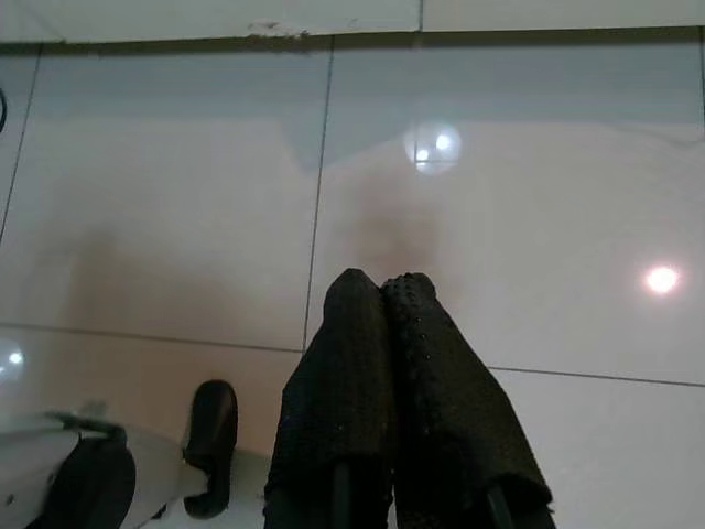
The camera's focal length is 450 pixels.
(1) Report the depth value at pixel x=311, y=163. A rough figure will do.
Solution: Approximately 738 millimetres.
(2) Report the depth value at pixel x=105, y=467. A rough figure will do.
Solution: Approximately 326 millimetres.
(3) Report the depth value at pixel x=47, y=219. A rough figure will do.
Solution: Approximately 850 millimetres.
(4) Report the depth value at pixel x=637, y=360. A rough figure will do.
Solution: Approximately 616 millimetres.
(5) Report the depth value at pixel x=321, y=240. A rough figure will do.
Solution: Approximately 712 millimetres.
(6) Report the depth value at pixel x=139, y=485. A rough figure will do.
Solution: Approximately 373 millimetres.
